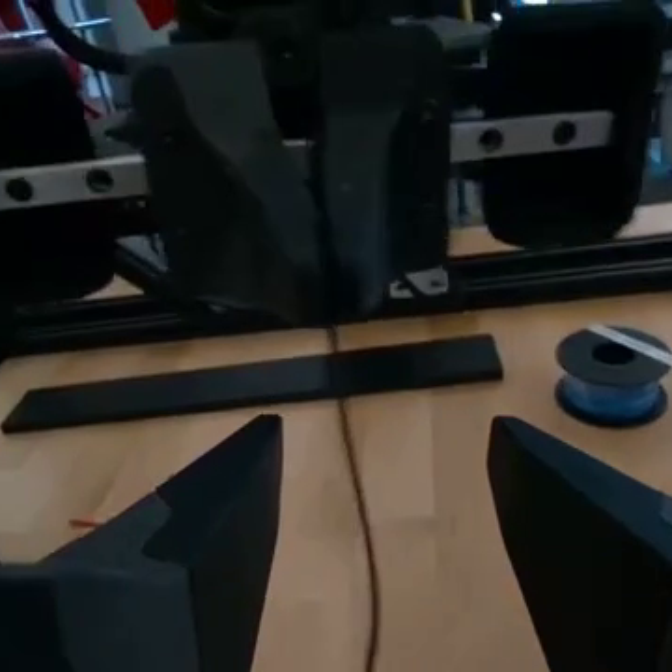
Question: To approach the black strip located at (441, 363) from its side facing away from the gripper, should you come in from the left or right, in the camera's view?
Answer: Right

Question: Sliding the black strip straight sideways out of the frame, which way is the longer trip, left or right?
Answer: Left

